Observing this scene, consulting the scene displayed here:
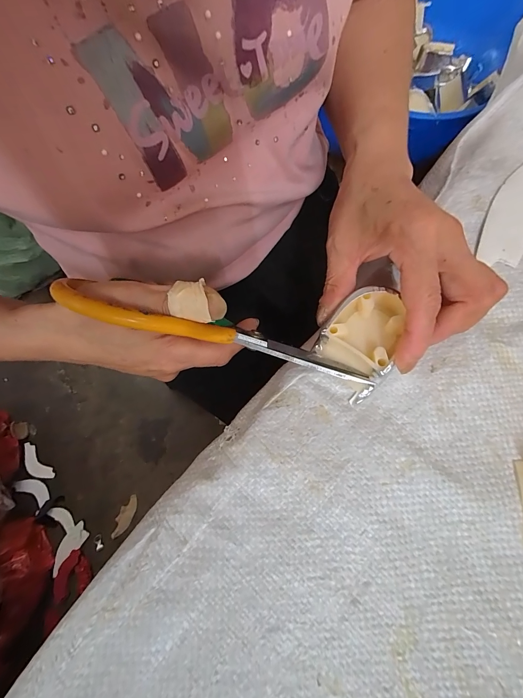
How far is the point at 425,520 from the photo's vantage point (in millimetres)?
163

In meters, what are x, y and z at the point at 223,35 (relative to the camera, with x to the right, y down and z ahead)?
(-0.018, -0.152, 0.148)

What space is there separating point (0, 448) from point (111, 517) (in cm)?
36.1

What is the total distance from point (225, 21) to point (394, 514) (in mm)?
261

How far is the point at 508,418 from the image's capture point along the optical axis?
0.590 feet

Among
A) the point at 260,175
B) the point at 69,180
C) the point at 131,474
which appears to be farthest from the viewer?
the point at 131,474

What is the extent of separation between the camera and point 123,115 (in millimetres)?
157

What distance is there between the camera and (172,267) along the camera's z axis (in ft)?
0.81

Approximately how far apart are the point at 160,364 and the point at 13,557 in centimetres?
90.0

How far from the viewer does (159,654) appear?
0.488ft

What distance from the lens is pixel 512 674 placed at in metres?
0.14

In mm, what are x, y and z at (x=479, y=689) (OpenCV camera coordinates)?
(100, 156, 140)

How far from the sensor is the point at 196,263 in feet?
0.81

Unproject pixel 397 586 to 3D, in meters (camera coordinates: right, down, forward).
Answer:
(0.068, 0.120, 0.154)

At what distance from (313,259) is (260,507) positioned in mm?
255

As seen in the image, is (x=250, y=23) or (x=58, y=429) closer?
(x=250, y=23)

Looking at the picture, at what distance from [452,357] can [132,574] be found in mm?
223

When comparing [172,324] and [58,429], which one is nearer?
[172,324]

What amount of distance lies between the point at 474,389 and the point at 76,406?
1.04 m

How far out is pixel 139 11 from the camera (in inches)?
5.28

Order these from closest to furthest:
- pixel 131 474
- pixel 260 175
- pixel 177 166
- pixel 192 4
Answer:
pixel 192 4, pixel 177 166, pixel 260 175, pixel 131 474

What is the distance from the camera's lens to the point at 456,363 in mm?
190

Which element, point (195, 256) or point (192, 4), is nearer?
point (192, 4)
